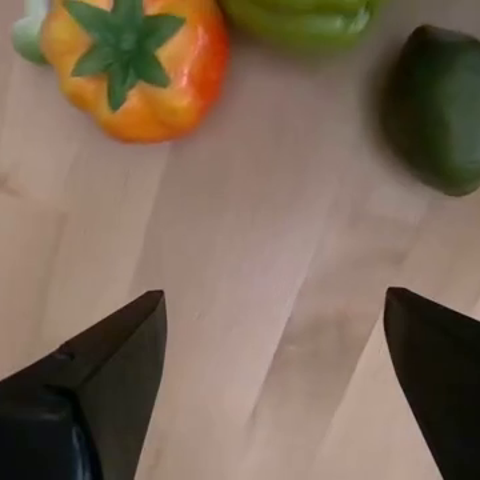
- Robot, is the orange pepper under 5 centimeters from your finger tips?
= No
